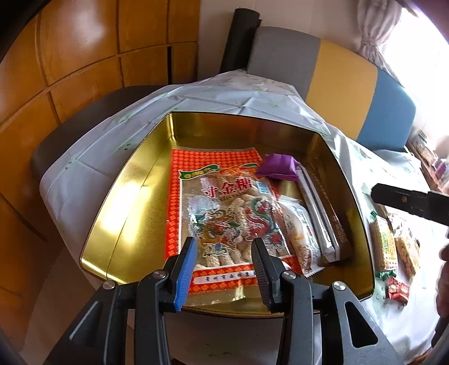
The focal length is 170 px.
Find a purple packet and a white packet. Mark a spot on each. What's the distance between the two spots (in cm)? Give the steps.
Purple packet: pixel (278, 168), depth ≈ 22.0 cm
White packet: pixel (300, 227), depth ≈ 16.5 cm
Difference in the image plane ≈ 7.0 cm
Depth difference = 22.0 - 16.5 = 5.5 cm
Distance = sqrt(difference in the image plane^2 + depth difference^2) = sqrt(7.0^2 + 5.5^2) = 8.9 cm
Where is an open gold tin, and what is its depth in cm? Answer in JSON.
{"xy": [126, 196], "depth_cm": 18.6}
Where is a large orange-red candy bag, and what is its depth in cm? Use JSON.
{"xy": [224, 202], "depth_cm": 20.4}
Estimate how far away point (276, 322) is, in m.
0.13
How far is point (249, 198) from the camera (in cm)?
20.0
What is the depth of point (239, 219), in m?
0.18
